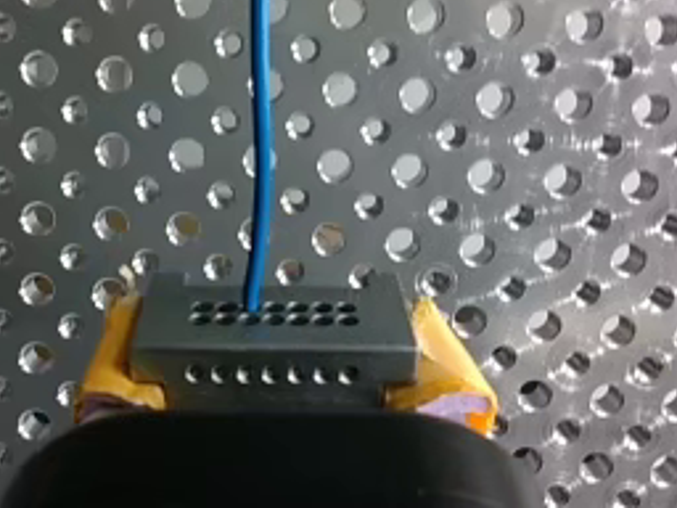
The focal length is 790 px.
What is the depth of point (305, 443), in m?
0.079
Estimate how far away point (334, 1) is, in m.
0.206
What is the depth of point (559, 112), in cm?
21.0
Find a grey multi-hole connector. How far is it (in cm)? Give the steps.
Location: (308, 355)
Endpoints: (133, 342), (413, 342)
Span in pixels = 413 - 133 = 280 px
Actual span ≈ 4.0 cm
Distance = focal length × actual span / span in pixels = 790 × 4.0 / 280 = 11.3 cm
